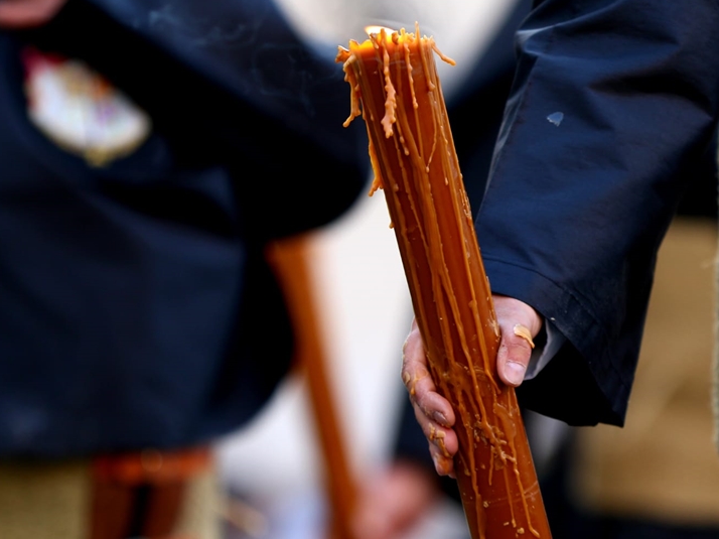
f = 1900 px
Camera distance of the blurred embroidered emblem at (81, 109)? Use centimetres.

Somewhere near 191.4 centimetres.

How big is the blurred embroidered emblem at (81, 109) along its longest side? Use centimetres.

Maybe 14.0 centimetres.

